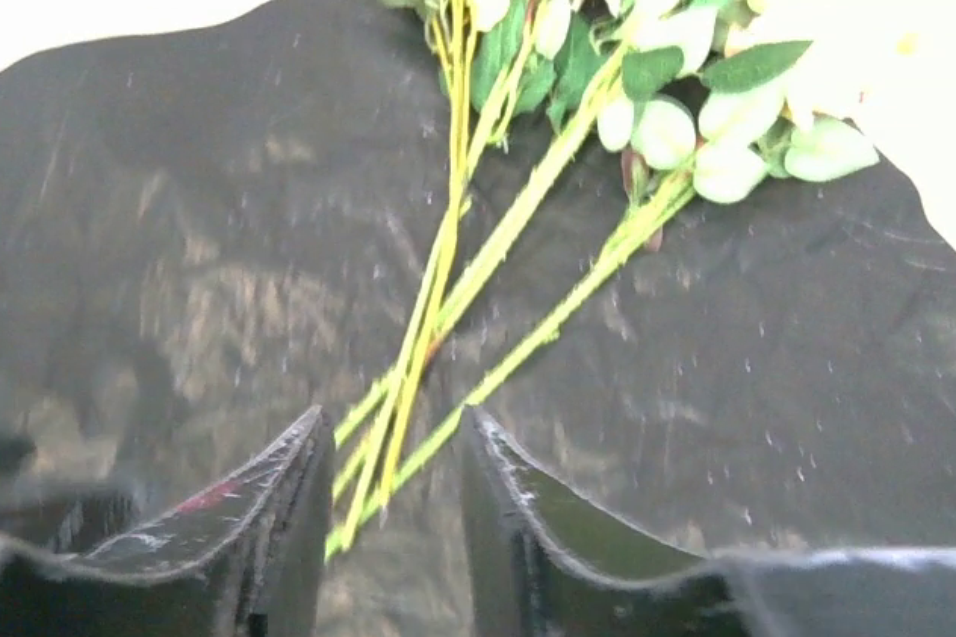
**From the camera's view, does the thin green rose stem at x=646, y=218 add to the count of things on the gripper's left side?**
No.

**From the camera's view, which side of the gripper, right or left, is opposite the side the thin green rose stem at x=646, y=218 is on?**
Left.

